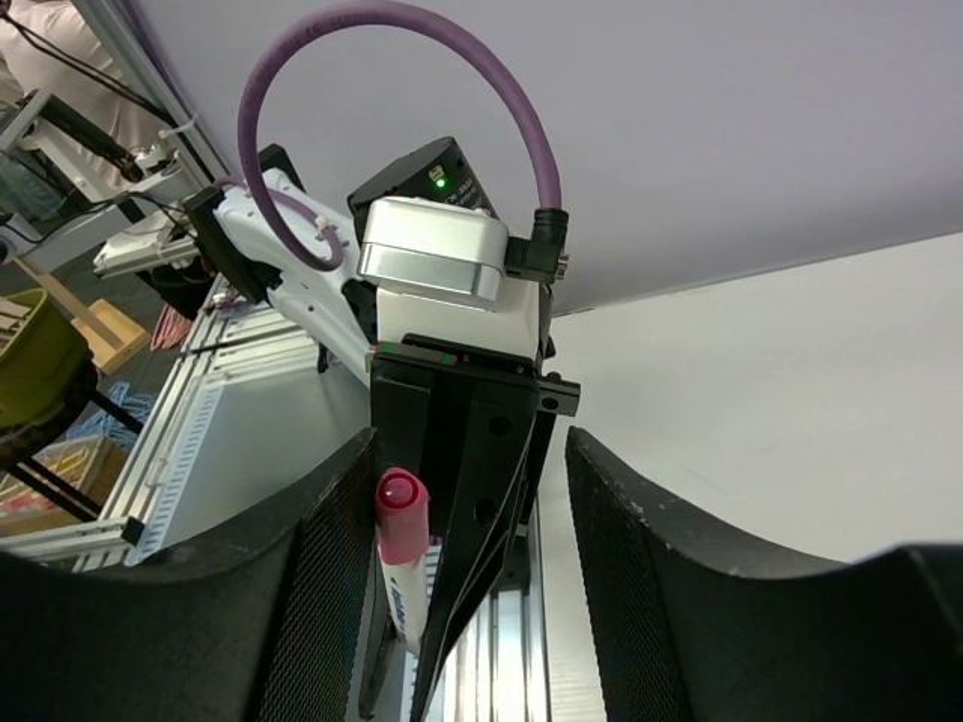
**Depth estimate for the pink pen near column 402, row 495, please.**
5.4 inches

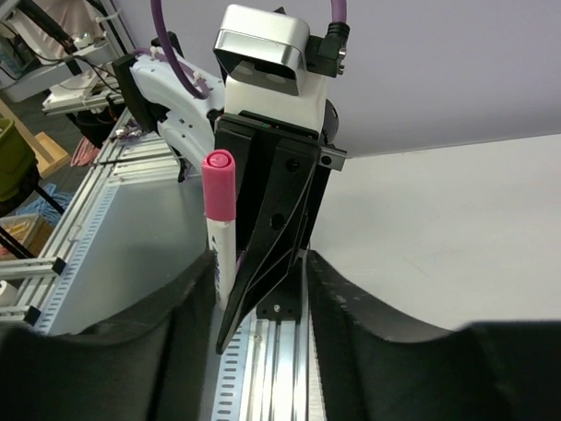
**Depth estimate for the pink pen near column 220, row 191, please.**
5.4 inches

